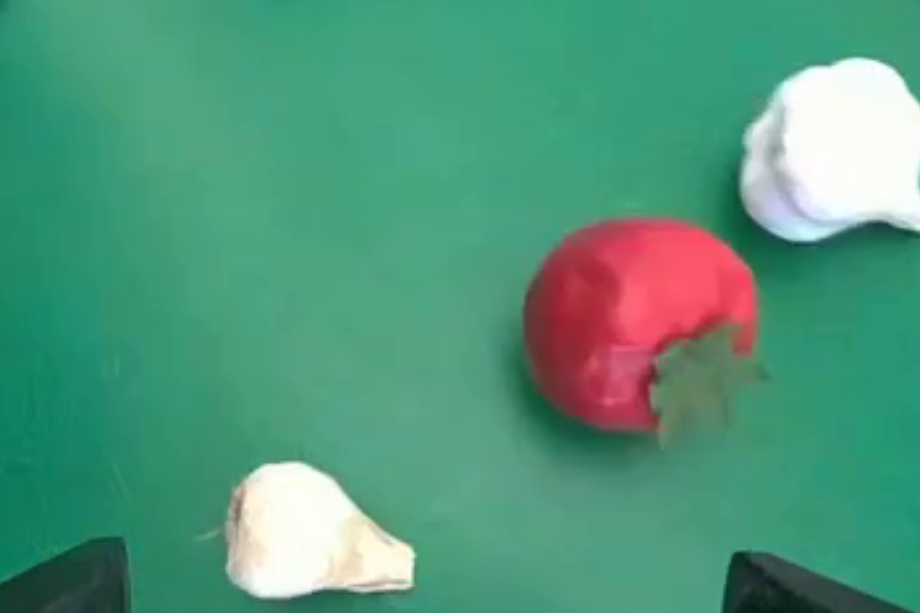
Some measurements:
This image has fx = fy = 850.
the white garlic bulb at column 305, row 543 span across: 5 cm.
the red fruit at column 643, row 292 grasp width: 7 cm.
